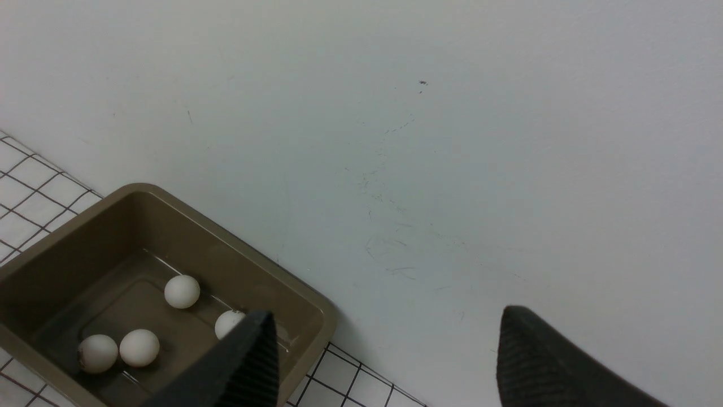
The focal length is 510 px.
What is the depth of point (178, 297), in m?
0.599
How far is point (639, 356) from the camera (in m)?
0.437
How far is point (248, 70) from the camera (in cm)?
43.9
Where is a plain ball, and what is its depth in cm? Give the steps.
Pixel: (182, 291)
Edges: (182, 275), (182, 308)
Size in the image = 308 − 275 = 33 px
Real size ≈ 3.8 cm
Distance = focal length × real size ÷ size in the image = 510 × 3.8 ÷ 33 = 58.7 cm
